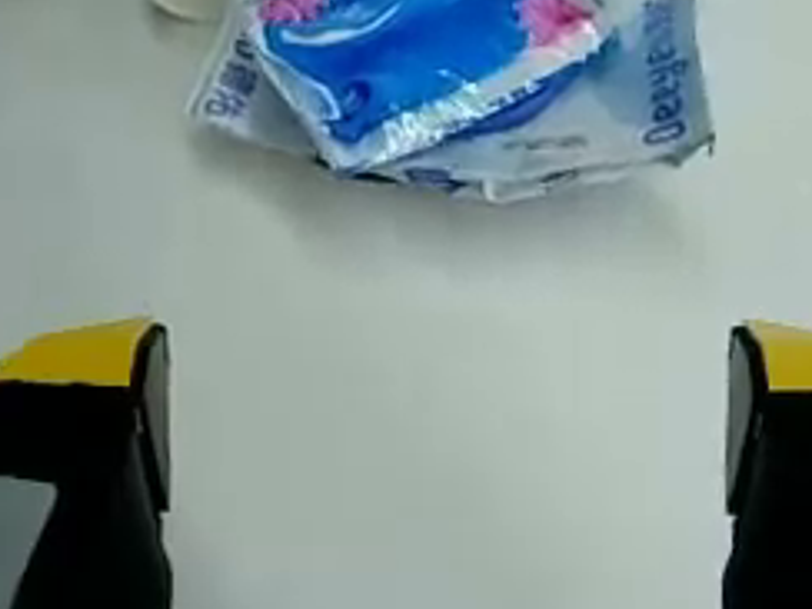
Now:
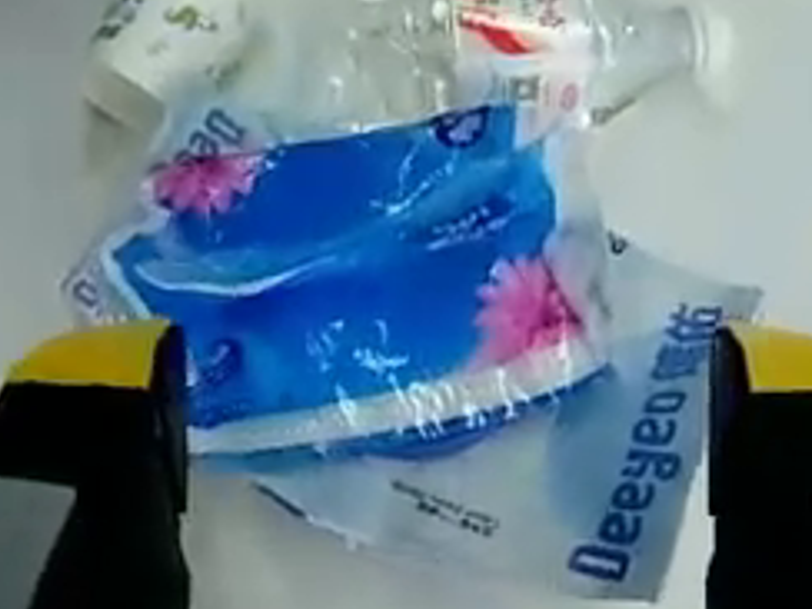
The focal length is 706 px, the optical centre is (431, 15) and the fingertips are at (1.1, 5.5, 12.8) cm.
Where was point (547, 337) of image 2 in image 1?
[570, 27]
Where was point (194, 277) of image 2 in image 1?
[327, 30]
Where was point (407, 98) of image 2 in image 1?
out of view
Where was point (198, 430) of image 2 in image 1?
[345, 149]
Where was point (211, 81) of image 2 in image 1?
out of view
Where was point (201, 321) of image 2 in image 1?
[335, 69]
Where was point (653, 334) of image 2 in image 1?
[635, 18]
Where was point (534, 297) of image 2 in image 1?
[551, 6]
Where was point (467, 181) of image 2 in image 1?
out of view
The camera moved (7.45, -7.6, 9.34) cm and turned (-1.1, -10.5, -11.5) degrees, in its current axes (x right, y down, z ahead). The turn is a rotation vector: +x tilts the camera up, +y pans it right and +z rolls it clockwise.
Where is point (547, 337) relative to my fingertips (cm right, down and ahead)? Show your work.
Same point in image 1: (570, 27)
Lens distortion: too large to triangulate
Depth by eye ≈ 18.3 cm
Right of the camera ≈ 3.3 cm
Down from the camera ≈ 9.1 cm
From the fingertips = (right, down, depth) - fingertips = (3.3, 9.1, 18.3) - (1.1, 5.5, 12.8) = (2.2, 3.6, 5.5) cm
Between the fingers? no
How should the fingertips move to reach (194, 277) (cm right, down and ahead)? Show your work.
Same point in image 1: (327, 30)
Lens distortion: too large to triangulate
Depth by eye ≈ 18.1 cm
Right of the camera ≈ -6.7 cm
Down from the camera ≈ 7.4 cm
From the fingertips = (right, down, depth) - fingertips = (-6.7, 7.4, 18.1) - (1.1, 5.5, 12.8) = (-7.8, 1.9, 5.3) cm
Between the fingers? no
